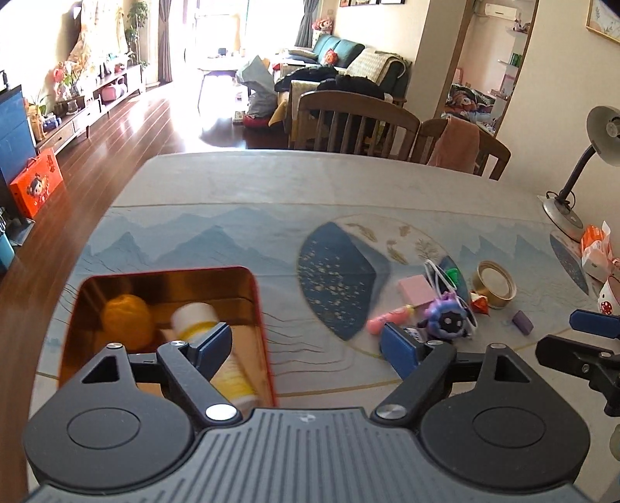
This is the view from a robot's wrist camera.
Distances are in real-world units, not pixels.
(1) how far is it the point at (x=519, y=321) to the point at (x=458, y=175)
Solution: Approximately 43.5 centimeters.
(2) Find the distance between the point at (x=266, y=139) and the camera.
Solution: Approximately 225.6 centimeters.
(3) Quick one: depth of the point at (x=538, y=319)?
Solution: Approximately 34.8 centimeters.
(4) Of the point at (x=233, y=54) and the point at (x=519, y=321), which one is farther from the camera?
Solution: The point at (x=233, y=54).
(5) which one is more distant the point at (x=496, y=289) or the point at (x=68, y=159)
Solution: The point at (x=68, y=159).
